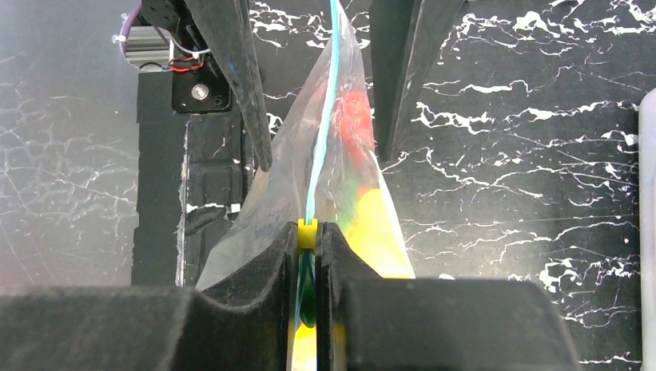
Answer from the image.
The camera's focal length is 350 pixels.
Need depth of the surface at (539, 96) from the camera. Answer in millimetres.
413 millimetres.
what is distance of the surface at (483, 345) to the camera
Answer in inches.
1.2 inches.
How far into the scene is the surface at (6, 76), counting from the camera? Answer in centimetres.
42.0 centimetres.
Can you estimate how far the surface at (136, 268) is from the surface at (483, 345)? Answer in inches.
16.2 inches.
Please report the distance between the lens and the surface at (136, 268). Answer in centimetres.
37.0 centimetres.
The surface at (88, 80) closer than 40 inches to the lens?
Yes.
